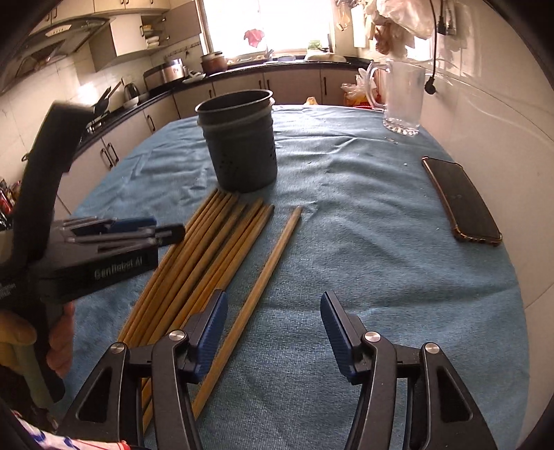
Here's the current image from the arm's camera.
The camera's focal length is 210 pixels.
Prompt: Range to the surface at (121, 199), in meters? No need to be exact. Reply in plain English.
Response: Relative to the camera, the surface at (121, 199) sits at a depth of 0.28 meters.

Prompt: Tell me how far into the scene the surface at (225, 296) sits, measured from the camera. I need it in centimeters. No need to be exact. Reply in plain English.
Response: The surface at (225, 296) has a depth from the camera of 11 centimeters.

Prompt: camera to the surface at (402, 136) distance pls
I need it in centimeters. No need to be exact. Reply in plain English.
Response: Along the camera's viewing axis, the surface at (402, 136) is 31 centimeters out.

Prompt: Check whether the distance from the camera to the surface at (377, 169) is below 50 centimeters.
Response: Yes.

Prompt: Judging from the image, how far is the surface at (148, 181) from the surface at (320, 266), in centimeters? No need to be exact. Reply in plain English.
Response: The estimated distance from the surface at (320, 266) to the surface at (148, 181) is 30 centimeters.

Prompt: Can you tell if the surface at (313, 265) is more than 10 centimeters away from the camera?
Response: Yes.

